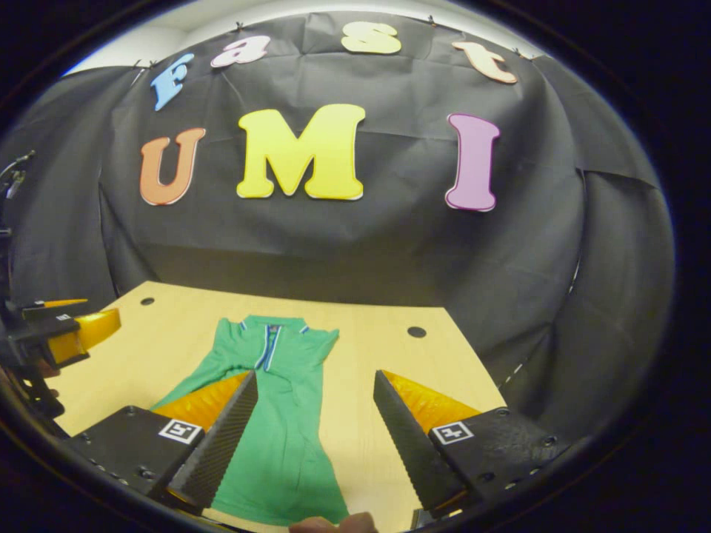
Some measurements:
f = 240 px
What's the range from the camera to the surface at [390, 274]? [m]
0.670 m or so.
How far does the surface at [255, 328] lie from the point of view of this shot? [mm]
That's 526 mm.
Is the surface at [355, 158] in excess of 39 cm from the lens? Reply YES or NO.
YES
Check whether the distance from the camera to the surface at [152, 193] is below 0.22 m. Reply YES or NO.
NO
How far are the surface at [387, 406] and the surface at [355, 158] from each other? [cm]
That's roughly 57.8 cm.
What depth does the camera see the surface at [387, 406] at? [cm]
11.3 cm.
